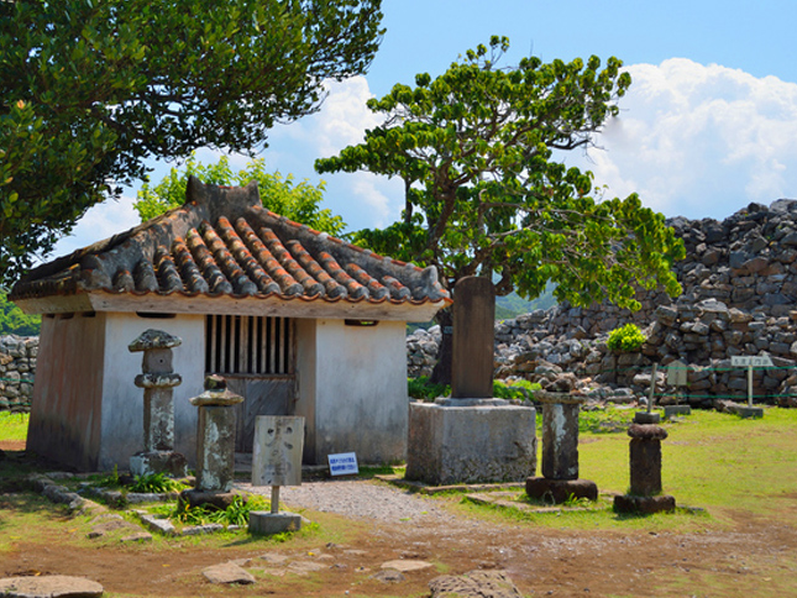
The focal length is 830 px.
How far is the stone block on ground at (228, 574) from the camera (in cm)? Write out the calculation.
Edges: (203, 575), (253, 575)
Actual span ≈ 34.7 cm
Apparent span = 253 − 203 = 50 px
Depth = focal length × actual span / apparent span = 830 × 34.7 / 50 = 576.0 cm
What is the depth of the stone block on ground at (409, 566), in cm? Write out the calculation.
Edges: (380, 565), (432, 565)
Actual span ≈ 38.6 cm
Apparent span = 432 − 380 = 52 px
Depth = focal length × actual span / apparent span = 830 × 38.6 / 52 = 616.1 cm
